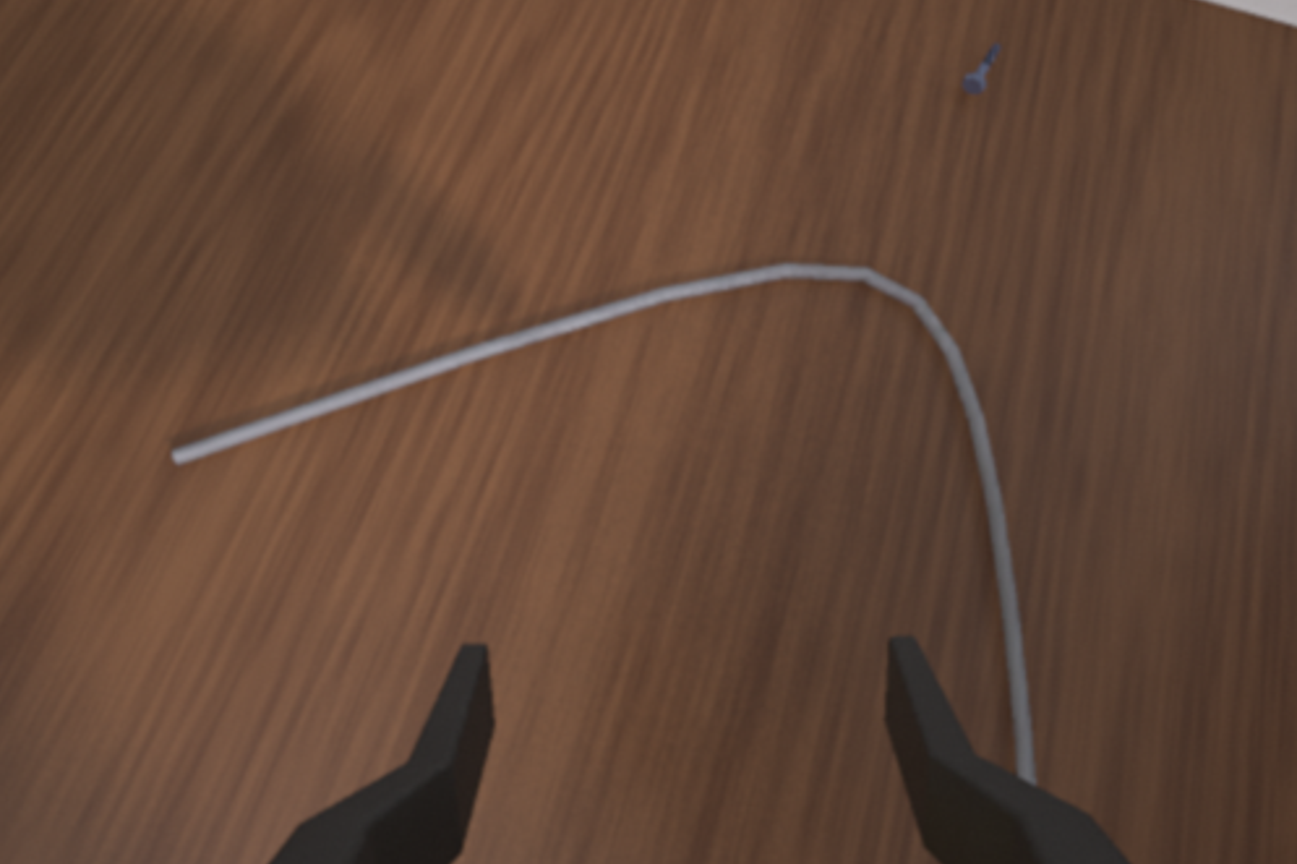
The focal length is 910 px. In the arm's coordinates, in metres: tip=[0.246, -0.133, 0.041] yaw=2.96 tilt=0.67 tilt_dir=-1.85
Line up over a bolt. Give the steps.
Bolt: pixel (979, 74)
Spot straight below the gripper: (661, 676)
Gap right in the image ≈ 0.106 m
Gap up in the image ≈ 0.180 m
Image right, in the arm's axes = (cos(yaw), sin(yaw)) = (cos(2.96), sin(2.96)) = (-0.984, 0.181)
Image up, in the arm's axes = (-sin(yaw), cos(yaw)) = (-0.181, -0.984)
Move = gap right * image right + gap up * image up = 0.106 * (-0.984, 0.181) + 0.180 * (-0.181, -0.984) = (-0.137, -0.158) m
Goal = tip + move = (0.246, -0.133) + (-0.137, -0.158) = (0.109, -0.291) m
Distance to move = sqrt((-0.137)^2 + (-0.158)^2) = 0.209 m
Lined up before the move (within 0.02 m)? 0.209 >= 0.02, so no
